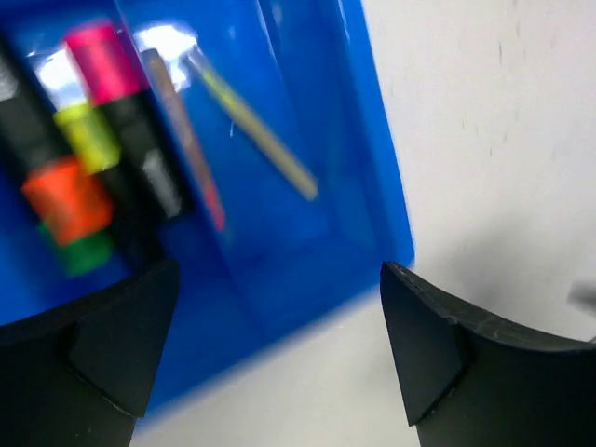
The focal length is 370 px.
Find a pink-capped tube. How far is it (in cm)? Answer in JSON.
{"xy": [103, 60], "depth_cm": 17.1}
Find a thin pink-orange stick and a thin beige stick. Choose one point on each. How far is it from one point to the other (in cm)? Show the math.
Thin pink-orange stick: pixel (186, 140), depth ≈ 20.8 cm
Thin beige stick: pixel (256, 134), depth ≈ 22.2 cm
Offset in the image plane ≈ 3.9 cm
Depth offset = 22.2 - 20.8 = 1.4 cm
Straight-line distance = sqrt(offset in the image plane^2 + depth offset^2) = sqrt(3.9^2 + 1.4^2) = 4.1 cm
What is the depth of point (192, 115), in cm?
21.0
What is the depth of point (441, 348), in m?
0.09
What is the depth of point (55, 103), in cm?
18.3
